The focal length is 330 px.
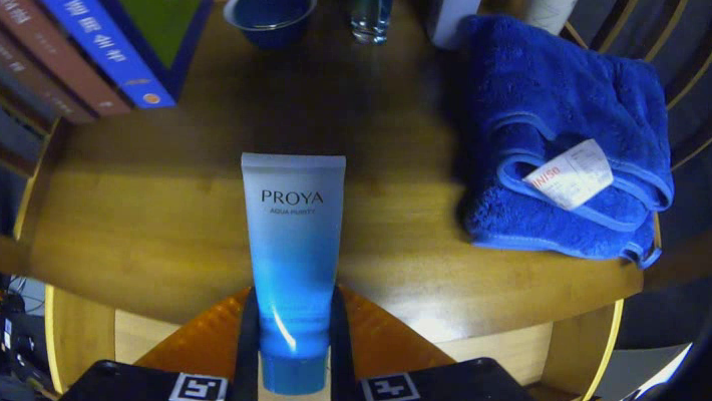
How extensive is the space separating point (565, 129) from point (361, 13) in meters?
0.182

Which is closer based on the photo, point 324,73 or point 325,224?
point 325,224

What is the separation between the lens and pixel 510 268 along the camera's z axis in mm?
199

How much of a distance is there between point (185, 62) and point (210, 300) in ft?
0.727

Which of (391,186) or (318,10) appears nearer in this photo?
(391,186)

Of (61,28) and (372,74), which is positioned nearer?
(61,28)

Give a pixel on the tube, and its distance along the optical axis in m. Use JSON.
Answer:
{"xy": [294, 260], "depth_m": 0.114}

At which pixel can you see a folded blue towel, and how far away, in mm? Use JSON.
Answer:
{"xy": [556, 136], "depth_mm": 151}

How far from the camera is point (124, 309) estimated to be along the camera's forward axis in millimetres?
175

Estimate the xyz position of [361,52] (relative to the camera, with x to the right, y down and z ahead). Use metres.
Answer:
(0.009, -0.140, 0.249)

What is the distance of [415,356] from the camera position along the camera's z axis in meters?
0.089

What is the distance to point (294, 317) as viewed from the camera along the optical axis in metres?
0.123

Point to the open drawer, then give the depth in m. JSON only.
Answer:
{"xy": [505, 354], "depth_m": 0.278}

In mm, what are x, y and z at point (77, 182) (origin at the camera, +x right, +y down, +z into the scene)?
(-227, -9, 200)

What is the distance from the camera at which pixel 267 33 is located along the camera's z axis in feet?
0.681

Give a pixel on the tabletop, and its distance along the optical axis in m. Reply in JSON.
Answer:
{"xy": [150, 210], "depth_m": 0.200}

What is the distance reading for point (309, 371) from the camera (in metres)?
0.130

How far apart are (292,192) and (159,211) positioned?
0.151m

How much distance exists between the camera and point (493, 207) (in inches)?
6.62

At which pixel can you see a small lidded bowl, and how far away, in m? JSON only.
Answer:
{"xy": [271, 12], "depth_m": 0.197}

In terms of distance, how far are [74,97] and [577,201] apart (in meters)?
0.355

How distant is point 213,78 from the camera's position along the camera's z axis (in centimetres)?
23.7
